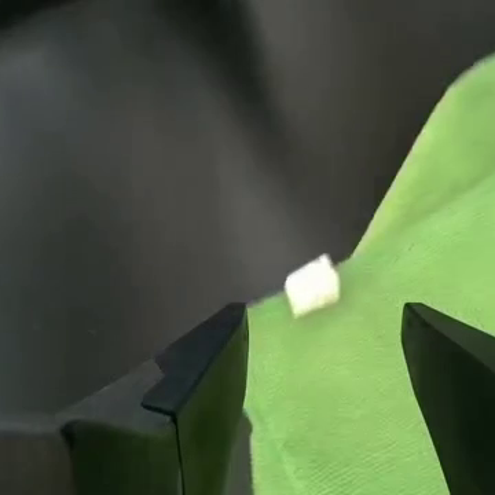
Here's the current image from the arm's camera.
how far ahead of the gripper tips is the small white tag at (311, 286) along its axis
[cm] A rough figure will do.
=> Looks like 10 centimeters.
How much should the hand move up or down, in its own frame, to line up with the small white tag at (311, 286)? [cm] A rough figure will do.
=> Go 3 centimeters down.
